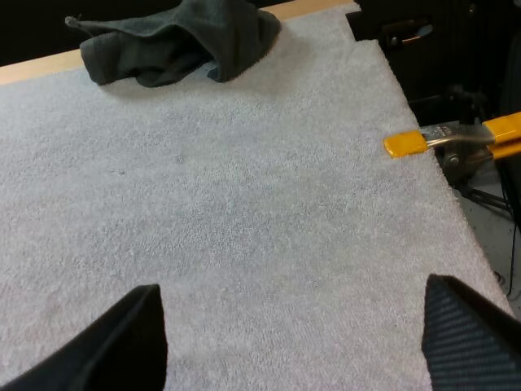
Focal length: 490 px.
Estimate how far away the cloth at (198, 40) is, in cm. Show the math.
Real size ~ 23.8 cm
Endpoints: (80, 50), (276, 35)
Apparent size = sqrt((276 - 80)**2 + (50 - 35)**2) = 197 px
Distance from the camera = focal length * real size / apparent size = 490 * 23.8 / 197 = 59.2 cm
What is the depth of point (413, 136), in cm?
47.8
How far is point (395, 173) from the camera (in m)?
0.451
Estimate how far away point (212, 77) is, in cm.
59.1
